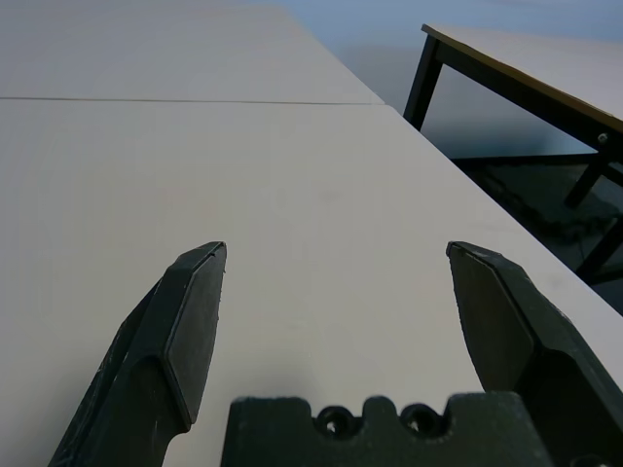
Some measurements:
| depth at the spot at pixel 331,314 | 23 cm |
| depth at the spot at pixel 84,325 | 20 cm |
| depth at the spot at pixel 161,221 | 27 cm |
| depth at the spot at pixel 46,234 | 25 cm |
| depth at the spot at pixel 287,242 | 27 cm |
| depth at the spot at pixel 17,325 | 19 cm |
